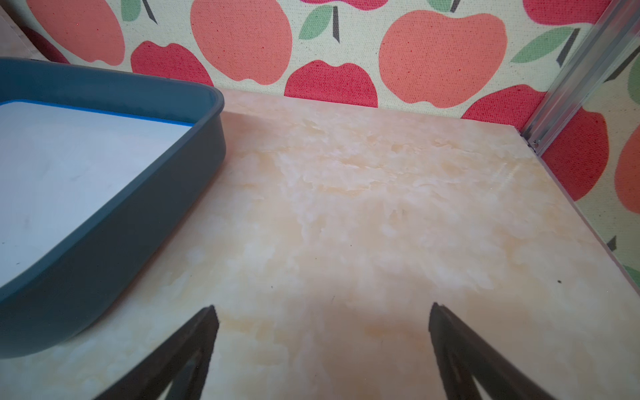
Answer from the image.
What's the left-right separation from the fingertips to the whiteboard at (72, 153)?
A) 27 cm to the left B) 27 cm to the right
A
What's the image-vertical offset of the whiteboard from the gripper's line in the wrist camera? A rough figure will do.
2 cm up.
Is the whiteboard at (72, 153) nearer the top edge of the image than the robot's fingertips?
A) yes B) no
A
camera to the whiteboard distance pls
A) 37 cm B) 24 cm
B
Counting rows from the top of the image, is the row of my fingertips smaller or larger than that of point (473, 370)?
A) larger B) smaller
B
